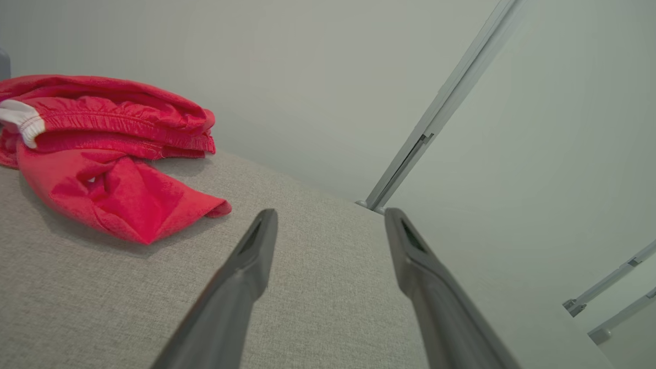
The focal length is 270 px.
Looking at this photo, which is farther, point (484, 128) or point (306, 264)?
point (484, 128)

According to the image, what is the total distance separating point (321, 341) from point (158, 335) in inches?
4.65

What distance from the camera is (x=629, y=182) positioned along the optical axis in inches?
29.28

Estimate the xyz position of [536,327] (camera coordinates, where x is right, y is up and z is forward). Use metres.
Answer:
(0.333, -0.230, 0.419)

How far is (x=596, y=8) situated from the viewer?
531 mm

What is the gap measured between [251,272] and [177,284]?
166 millimetres

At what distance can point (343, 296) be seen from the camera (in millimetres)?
273

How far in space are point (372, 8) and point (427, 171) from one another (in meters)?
0.430

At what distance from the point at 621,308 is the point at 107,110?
4.806 ft

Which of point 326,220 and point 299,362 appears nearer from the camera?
point 299,362

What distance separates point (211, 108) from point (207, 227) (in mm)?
469

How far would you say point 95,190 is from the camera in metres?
0.230

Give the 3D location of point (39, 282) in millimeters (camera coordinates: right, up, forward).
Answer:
(-185, -64, 170)

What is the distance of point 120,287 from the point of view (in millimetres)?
191

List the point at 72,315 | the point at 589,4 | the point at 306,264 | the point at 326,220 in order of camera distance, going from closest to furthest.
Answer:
the point at 72,315
the point at 306,264
the point at 326,220
the point at 589,4

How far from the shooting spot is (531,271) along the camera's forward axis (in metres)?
0.941

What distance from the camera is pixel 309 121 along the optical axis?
669mm

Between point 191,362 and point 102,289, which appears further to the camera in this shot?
point 102,289

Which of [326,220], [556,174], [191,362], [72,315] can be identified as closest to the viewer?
[191,362]

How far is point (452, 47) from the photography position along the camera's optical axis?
22.91 inches

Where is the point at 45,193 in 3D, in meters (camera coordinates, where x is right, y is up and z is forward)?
(-0.196, -0.007, 0.185)

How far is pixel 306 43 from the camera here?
1.896ft

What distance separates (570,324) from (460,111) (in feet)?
1.658
